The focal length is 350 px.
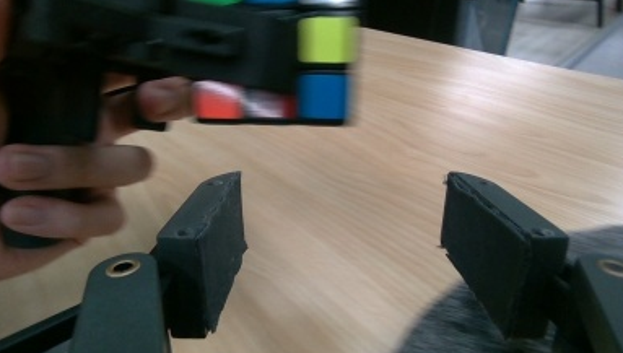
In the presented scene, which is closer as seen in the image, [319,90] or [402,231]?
[319,90]

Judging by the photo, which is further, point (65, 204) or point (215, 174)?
point (215, 174)

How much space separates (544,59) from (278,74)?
97.24 inches

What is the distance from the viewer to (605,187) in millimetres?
263

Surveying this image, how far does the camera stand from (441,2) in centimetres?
127.8

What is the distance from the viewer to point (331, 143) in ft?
1.122

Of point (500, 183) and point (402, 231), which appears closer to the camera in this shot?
point (402, 231)

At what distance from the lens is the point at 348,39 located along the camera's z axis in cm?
11.5

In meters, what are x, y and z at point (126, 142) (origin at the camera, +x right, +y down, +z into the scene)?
(-0.194, -0.036, 0.371)

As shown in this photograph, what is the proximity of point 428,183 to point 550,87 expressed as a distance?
24.3 cm

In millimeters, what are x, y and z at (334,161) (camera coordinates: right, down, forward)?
(21, -13, 317)

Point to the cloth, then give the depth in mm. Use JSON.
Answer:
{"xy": [459, 337], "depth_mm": 156}

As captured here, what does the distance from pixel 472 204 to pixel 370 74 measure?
16.27 inches

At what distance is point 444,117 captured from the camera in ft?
1.197

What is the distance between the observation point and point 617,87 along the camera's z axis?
39.0 centimetres

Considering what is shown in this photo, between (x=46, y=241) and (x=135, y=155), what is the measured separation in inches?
2.00

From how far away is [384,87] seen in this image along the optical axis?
43.7cm

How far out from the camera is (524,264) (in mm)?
68
